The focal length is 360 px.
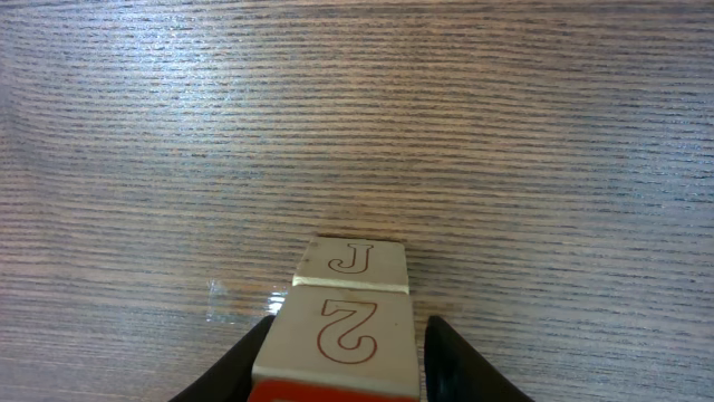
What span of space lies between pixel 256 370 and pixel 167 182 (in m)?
0.082

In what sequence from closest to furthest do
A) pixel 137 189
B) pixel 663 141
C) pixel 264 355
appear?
pixel 264 355 → pixel 663 141 → pixel 137 189

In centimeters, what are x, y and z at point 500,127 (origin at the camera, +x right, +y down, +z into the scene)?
(4.3, -2.1, 10.7)

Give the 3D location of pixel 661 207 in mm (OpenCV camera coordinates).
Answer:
(93, 2, 109)

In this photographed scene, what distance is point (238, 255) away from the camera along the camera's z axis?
0.418ft

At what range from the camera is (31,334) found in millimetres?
148

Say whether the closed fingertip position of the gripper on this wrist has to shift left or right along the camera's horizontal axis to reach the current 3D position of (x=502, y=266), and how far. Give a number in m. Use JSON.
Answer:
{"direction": "right", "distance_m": 0.049}

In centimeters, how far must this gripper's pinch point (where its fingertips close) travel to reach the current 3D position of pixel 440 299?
4.2

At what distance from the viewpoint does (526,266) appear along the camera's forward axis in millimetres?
118

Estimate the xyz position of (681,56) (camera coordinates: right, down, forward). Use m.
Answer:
(0.088, -0.039, 0.097)

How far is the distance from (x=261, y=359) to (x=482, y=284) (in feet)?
0.267

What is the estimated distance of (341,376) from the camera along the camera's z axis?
64 millimetres

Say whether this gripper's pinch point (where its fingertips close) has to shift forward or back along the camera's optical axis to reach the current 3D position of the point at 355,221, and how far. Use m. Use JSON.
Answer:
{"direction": "forward", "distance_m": 0.025}

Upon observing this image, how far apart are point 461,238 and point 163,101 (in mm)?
105

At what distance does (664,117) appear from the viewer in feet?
0.332

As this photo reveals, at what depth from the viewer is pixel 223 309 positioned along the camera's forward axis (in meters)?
0.135

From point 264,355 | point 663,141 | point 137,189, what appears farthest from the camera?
point 137,189

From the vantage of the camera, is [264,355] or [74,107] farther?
[74,107]

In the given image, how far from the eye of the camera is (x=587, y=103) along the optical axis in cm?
10.2

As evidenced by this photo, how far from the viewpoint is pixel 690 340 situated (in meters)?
0.120

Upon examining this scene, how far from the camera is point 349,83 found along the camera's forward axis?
0.107m

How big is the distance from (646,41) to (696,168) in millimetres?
40

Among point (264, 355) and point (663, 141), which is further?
point (663, 141)

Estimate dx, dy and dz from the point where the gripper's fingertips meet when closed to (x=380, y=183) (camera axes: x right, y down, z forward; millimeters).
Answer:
(9, -40, 20)

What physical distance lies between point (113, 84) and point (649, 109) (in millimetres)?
161

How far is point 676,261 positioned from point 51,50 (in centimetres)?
20.8
